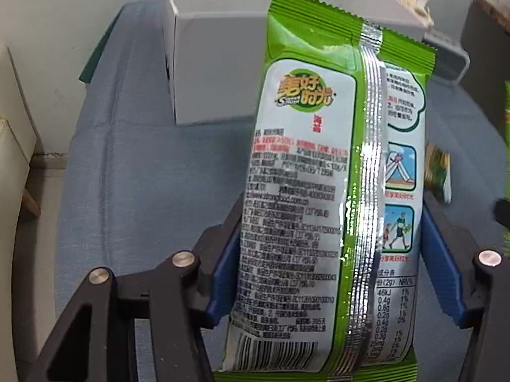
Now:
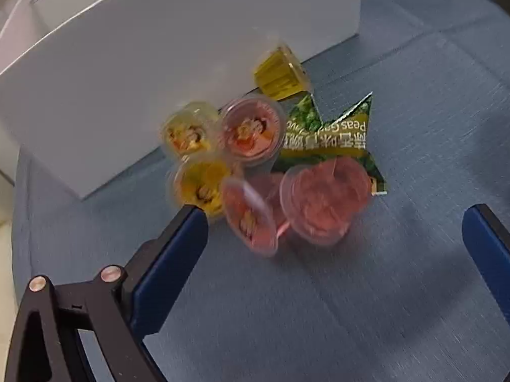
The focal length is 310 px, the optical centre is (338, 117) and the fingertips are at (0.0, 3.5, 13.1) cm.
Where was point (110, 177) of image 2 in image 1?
[207, 120]
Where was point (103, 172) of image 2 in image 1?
[207, 114]
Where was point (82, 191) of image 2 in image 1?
[181, 118]
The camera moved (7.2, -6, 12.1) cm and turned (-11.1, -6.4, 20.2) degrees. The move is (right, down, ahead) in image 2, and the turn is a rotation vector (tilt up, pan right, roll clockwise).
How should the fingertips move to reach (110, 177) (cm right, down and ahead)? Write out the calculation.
Same point in image 1: (207, 120)
Lens distortion: too large to triangulate
Depth ≈ 18.3 cm
Right of the camera ≈ -17.0 cm
Down from the camera ≈ 4.5 cm
Offset = (right, down, depth) − fingertips = (-17.0, 4.5, 18.3) − (0.0, 3.5, 13.1) = (-17.0, 1.0, 5.2) cm
Is that point where the fingertips would close? no
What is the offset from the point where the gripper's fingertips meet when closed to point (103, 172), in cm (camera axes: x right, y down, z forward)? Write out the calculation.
Same point in image 1: (207, 114)
Lens distortion: too large to triangulate
Depth ≈ 17.7 cm
Right of the camera ≈ -17.2 cm
Down from the camera ≈ 4.1 cm
Offset = (right, down, depth) − fingertips = (-17.2, 4.1, 17.7) − (0.0, 3.5, 13.1) = (-17.2, 0.6, 4.6) cm
Is that point where the fingertips would close? no
